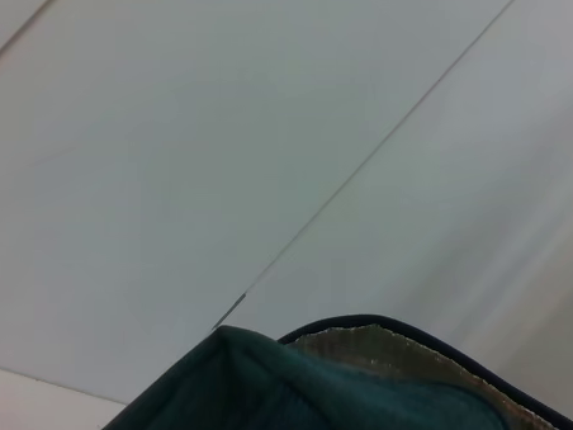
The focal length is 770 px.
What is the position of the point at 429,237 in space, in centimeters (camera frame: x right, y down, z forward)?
(16.4, 2.6, 89.3)

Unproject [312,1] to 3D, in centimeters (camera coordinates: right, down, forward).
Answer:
(1.8, -14.4, 52.2)

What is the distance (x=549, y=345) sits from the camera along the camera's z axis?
1.517m

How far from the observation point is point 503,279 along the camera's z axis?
1.170 meters

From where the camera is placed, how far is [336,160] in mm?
660

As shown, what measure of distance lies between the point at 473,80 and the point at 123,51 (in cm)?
40.2

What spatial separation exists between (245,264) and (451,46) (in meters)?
0.261

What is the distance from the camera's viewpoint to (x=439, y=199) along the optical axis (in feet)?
2.777

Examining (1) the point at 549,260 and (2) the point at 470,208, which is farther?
(1) the point at 549,260

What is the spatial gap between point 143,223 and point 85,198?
0.199ft

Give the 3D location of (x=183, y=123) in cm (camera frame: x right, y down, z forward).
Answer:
(-6.8, -6.1, 50.9)

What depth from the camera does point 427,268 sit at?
3.104 ft

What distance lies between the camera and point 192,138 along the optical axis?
1.715ft

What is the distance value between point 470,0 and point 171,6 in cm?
30.8

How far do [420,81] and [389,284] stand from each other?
0.979 ft

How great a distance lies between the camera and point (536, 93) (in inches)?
33.39

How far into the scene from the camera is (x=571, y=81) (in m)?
0.893

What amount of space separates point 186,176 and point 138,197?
0.039 meters

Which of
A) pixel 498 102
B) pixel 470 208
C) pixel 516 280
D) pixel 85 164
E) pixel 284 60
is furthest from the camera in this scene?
pixel 516 280

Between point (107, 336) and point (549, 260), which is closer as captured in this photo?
point (107, 336)

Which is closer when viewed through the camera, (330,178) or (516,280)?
(330,178)

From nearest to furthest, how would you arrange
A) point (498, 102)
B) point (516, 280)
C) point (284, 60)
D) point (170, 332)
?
point (284, 60) < point (170, 332) < point (498, 102) < point (516, 280)

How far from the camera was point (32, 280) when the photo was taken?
0.508 metres
